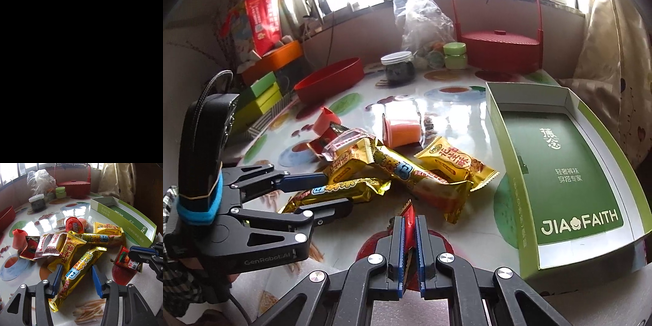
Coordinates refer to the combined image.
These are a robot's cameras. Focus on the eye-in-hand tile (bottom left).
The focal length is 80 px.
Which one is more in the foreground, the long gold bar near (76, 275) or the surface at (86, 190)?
The long gold bar near (76, 275)
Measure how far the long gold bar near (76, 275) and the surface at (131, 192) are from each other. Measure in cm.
77.6 cm
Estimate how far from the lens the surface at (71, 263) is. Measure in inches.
5.3 in
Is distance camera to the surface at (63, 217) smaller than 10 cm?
No
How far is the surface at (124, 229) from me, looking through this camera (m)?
0.195 m
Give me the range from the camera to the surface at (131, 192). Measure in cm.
46.2 cm
